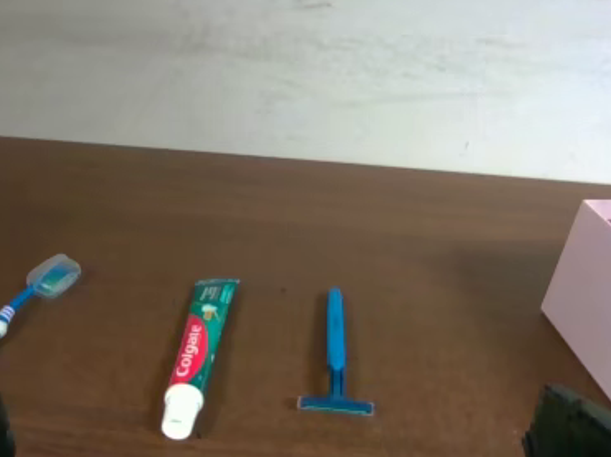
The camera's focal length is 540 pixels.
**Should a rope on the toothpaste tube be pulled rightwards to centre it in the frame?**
yes

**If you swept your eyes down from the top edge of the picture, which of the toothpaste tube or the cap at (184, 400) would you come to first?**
the toothpaste tube

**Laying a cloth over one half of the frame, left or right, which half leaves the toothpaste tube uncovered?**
right

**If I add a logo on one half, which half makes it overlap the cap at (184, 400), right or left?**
left

